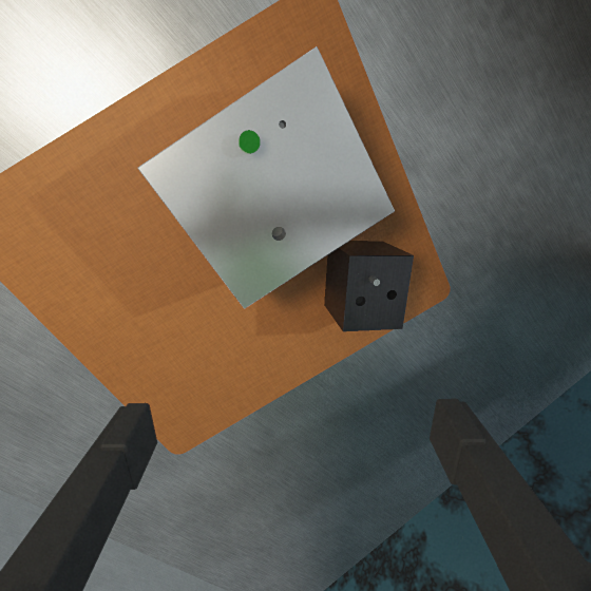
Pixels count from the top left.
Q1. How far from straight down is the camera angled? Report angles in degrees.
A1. About 22°.

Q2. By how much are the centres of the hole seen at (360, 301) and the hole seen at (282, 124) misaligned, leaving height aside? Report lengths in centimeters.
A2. About 13.4 cm.

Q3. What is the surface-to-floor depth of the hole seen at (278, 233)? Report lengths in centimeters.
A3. About 1.5 cm.

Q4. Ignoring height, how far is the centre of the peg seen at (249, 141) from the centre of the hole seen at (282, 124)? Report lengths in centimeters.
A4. About 2.2 cm.

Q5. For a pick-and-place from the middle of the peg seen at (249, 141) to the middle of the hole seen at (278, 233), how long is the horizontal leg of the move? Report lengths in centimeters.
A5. About 5.5 cm.

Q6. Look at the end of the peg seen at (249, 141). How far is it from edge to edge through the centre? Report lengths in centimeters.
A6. About 1.2 cm.

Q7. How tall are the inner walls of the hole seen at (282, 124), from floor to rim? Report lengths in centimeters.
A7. About 0.8 cm.

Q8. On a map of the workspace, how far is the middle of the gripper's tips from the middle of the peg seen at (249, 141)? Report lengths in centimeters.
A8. About 8.3 cm.

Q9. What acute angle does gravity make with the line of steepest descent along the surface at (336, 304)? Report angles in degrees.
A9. About 0°.

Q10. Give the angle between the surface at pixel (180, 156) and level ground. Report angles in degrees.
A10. About 0°.

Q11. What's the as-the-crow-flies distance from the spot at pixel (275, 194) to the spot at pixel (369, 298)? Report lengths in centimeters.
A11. About 10.8 cm.

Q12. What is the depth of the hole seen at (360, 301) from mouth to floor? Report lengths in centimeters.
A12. About 0.5 cm.

